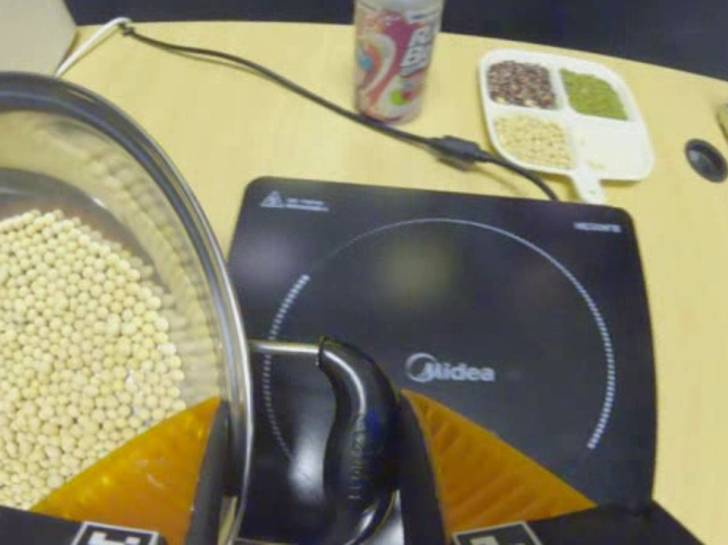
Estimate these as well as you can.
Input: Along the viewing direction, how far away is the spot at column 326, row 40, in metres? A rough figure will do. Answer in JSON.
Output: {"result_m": 0.49}
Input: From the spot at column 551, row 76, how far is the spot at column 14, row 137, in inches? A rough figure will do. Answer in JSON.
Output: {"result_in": 18}
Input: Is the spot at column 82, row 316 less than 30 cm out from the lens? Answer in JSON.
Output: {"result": true}
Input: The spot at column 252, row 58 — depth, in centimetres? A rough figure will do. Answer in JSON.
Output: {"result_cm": 47}
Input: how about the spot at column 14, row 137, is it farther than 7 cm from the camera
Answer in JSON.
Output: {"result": true}
